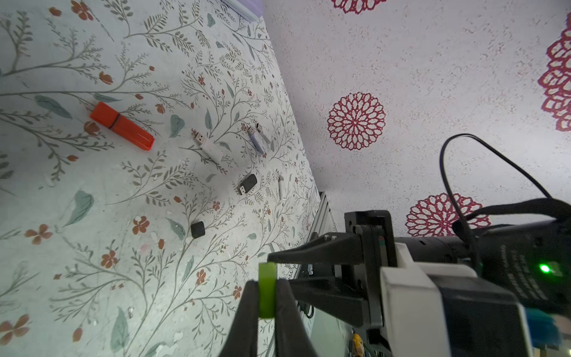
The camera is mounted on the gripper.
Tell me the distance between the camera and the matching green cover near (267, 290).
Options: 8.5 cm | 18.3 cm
8.5 cm
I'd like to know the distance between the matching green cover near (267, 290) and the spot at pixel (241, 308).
1.6 cm
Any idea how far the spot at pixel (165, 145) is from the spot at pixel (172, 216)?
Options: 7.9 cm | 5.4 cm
7.9 cm
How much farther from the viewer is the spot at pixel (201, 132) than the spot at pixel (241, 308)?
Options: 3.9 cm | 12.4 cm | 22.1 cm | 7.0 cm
22.1 cm
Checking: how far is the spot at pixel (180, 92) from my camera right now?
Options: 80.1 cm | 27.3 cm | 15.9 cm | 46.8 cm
27.3 cm
